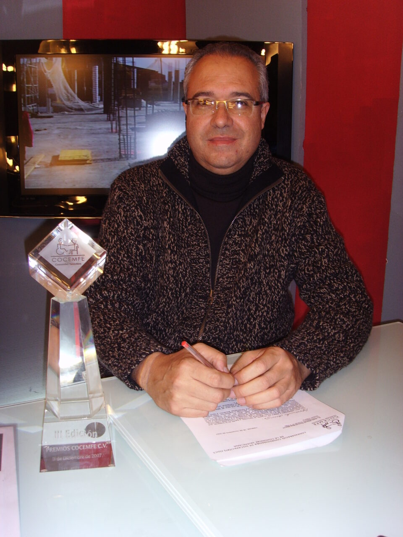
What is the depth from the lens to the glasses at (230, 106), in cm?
117.9
